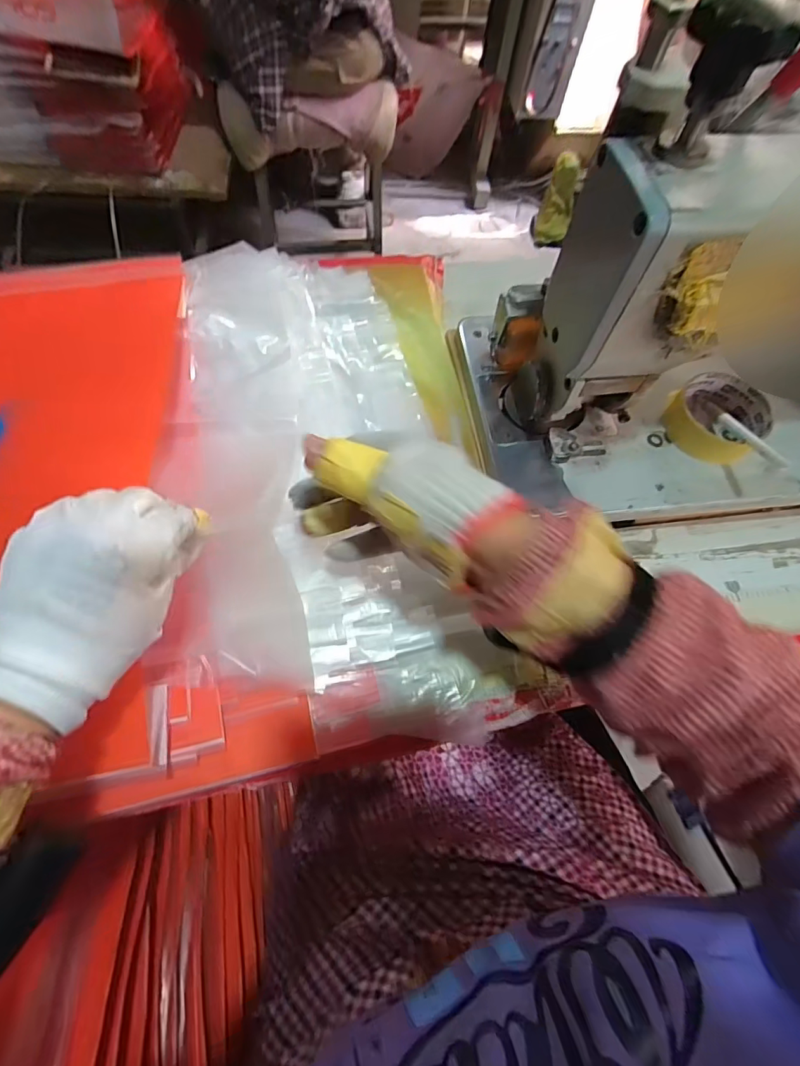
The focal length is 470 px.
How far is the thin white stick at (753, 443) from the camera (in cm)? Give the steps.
Edges: (717, 417), (788, 466)
Actual span: about 7.2 cm
Apparent span = sqrt((788 - 717)^2 + (466 - 417)^2) = 86 px
Distance = focal length * actual span / apparent span = 470 * 7.2 / 86 = 39.3 cm
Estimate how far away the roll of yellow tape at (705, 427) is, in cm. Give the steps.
Edges: (670, 399), (750, 451)
Actual span: about 8.8 cm
Apparent span = sqrt((750 - 670)^2 + (451 - 399)^2) = 95 px
Distance = focal length * actual span / apparent span = 470 * 8.8 / 95 = 43.5 cm
